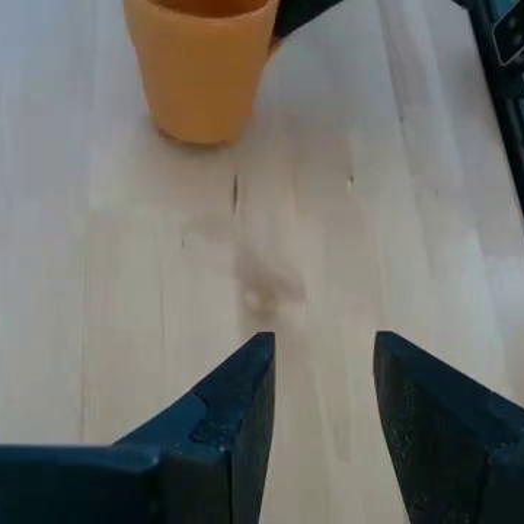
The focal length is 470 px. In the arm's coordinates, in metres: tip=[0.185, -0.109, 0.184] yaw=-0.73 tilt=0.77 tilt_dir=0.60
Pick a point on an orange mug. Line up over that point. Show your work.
Orange mug: at (198, 66)
Going straight down, the gripper lands at: (224, 417)
Offset right in the picture ≈ -0.033 m
Offset up in the picture ≈ 0.181 m
Picture right, in the arm's axes = (cos(yaw), sin(yaw)) = (cos(-0.73), sin(-0.73)) = (0.745, -0.667)
Picture up, in the arm's axes = (-sin(yaw), cos(yaw)) = (0.667, 0.745)
Move = offset right × picture right + offset up × picture up = -0.033 × (0.745, -0.667) + 0.181 × (0.667, 0.745) = (0.096, 0.157) m
Goal = tip + move = (0.185, -0.109) + (0.096, 0.157) = (0.281, 0.048) m
Length of the move = √(0.096² + 0.157²) = 0.184 m
Lined up before the move (within 0.02 m)? 0.184 ≥ 0.02, so no
